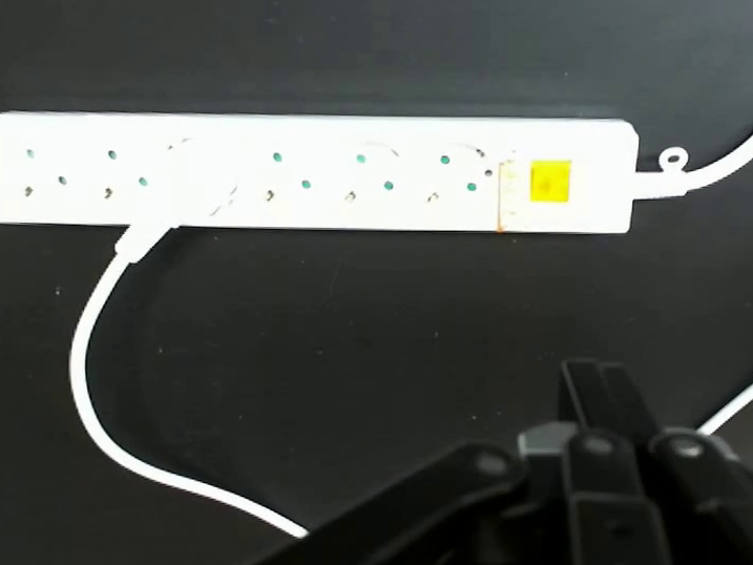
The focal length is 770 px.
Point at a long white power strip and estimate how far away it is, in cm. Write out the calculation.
Pixel: (323, 172)
Edges: (299, 227), (301, 116)
Span in pixels = sqrt((301 - 299)**2 + (227 - 116)**2) = 111 px
Actual span ~ 5.5 cm
Distance = focal length * actual span / span in pixels = 770 * 5.5 / 111 = 38.2 cm
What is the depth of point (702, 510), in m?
0.11
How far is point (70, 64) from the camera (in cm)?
39.2
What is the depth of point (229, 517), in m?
0.51
